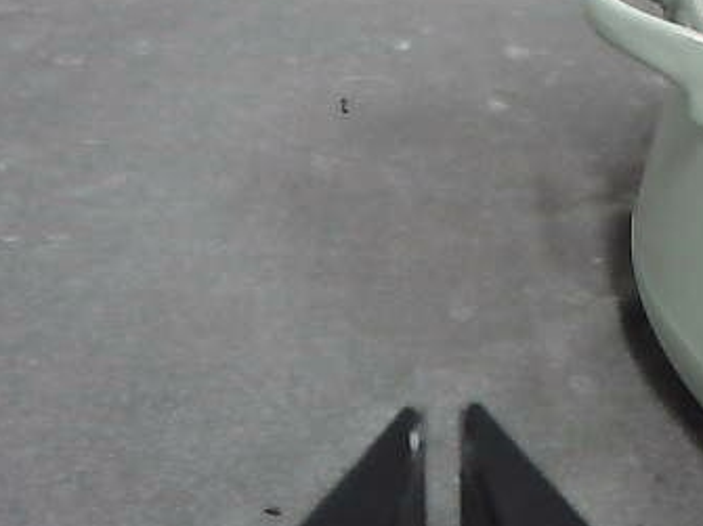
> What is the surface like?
Grey, with light marks and dark specks
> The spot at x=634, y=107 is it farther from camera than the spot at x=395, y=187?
Yes
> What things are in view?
A pale green container and dark gripper fingers
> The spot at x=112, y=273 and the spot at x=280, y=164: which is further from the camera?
spot at x=280, y=164
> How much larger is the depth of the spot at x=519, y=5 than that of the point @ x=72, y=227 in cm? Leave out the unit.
23.1
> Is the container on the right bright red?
No, it's pale green
